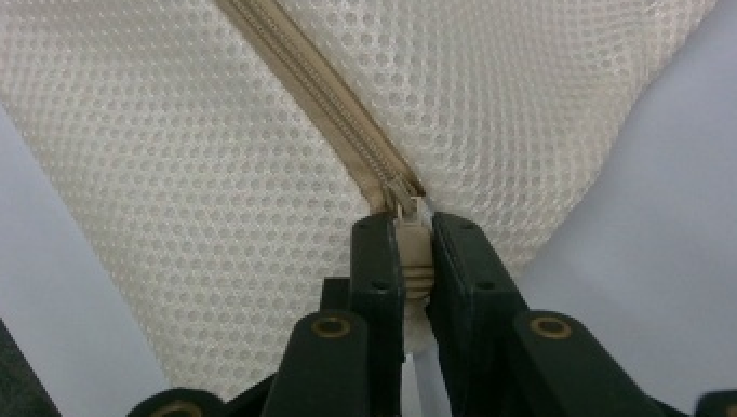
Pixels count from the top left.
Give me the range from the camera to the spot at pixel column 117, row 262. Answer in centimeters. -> 11.3 centimeters
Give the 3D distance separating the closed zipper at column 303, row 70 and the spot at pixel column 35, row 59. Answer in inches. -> 2.9 inches
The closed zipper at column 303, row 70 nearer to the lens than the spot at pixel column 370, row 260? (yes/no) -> no
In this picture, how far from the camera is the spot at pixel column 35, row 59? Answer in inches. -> 4.7 inches
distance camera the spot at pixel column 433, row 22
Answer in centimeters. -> 11.4 centimeters
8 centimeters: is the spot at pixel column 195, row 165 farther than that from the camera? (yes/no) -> yes
